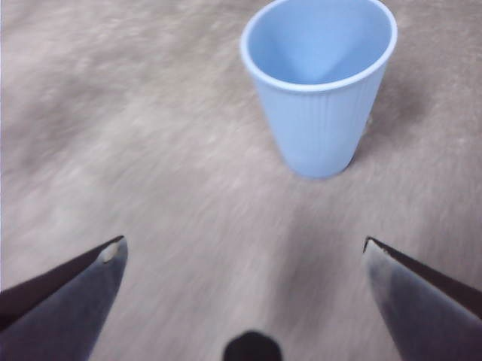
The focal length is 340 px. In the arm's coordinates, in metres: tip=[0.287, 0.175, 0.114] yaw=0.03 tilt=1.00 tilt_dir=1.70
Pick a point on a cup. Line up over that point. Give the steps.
Cup: at (315, 56)
Spot straight below the gripper: (269, 312)
Gap right in the image ≈ 0.042 m
Gap up in the image ≈ 0.141 m
Image right, in the arm's axes = (cos(yaw), sin(yaw)) = (cos(0.03), sin(0.03)) = (1.000, 0.030)
Image up, in the arm's axes = (-sin(yaw), cos(yaw)) = (-0.030, 1.000)
Move = gap right × image right + gap up × image up = 0.042 × (1.000, 0.030) + 0.141 × (-0.030, 1.000) = (0.038, 0.142) m
Target = tip + move = (0.287, 0.175) + (0.038, 0.142) = (0.325, 0.317) m
Distance to move = √(0.038² + 0.142²) = 0.147 m
Lined up already (within 0.02 m)? 0.147 ≥ 0.02, so no
